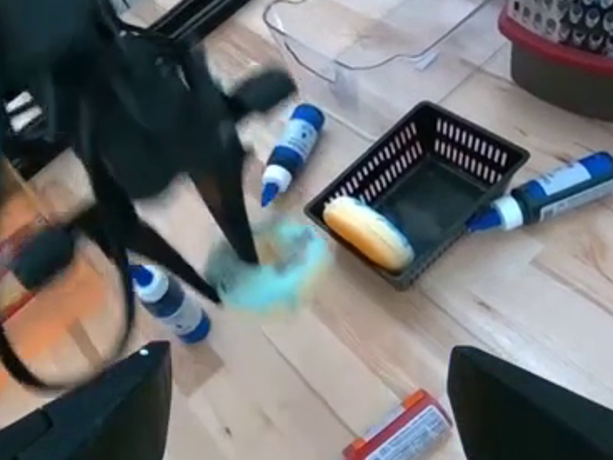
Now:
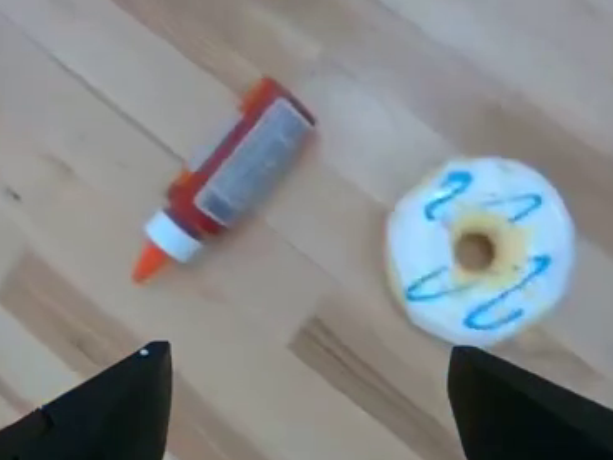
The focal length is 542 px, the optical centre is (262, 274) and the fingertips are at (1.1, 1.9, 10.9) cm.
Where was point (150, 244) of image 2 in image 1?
out of view
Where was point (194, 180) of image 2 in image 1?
[366, 446]
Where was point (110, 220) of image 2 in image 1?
out of view
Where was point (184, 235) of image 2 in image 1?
out of view
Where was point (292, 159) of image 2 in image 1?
[433, 446]
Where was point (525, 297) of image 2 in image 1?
out of view
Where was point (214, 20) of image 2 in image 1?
[387, 347]
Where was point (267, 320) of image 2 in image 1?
out of view
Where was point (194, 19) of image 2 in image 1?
[374, 344]
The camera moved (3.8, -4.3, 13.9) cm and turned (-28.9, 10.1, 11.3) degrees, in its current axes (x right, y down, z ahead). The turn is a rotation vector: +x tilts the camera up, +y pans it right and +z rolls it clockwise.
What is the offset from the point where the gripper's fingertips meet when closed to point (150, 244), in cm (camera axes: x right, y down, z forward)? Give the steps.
In image 1: out of view, so can't triangulate
Depth ≈ 27.0 cm
Right of the camera = (x - centre x) * depth / focal length = (150 - 262) * 27.0 / 542 = -5.6 cm
Down from the camera = (y - centre y) * depth / focal length = (244 - 274) * 27.0 / 542 = -1.5 cm
From the fingertips = (right, down, depth) - fingertips = (-5.6, -1.5, 27.0) - (1.1, 1.9, 10.9) = (-6.7, -3.4, 16.1) cm
Between the fingers? no
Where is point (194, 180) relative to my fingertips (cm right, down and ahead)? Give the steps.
In image 1: (366, 446)
Lens distortion: small
Without the rotation = (366, 446) rotated by (28.9, -10.1, -11.3) degrees = (270, 153)
Parallax in x = 270 - 194 = 76 px
Pixels from centre = 270 - 262 = 8 px
Depth = (focal length * move right - pixels from centre * move ahead) / parallax = (542 * 3.8 - 8 * 13.9) / 76 = (2059.6 - 111.2) / 76 = 1948.4 / 76 = 25.6 cm
Right of the camera = (x - centre x) * depth / focal length = (194 - 262) * 25.6 / 542 = -3.2 cm
Down from the camera = (y - centre y) * depth / focal length = (180 - 274) * 25.6 / 542 = -4.4 cm
From the fingertips = (right, down, depth) - fingertips = (-3.2, -4.4, 25.6) - (1.1, 1.9, 10.9) = (-4.3, -6.3, 14.7) cm
Between the fingers? no
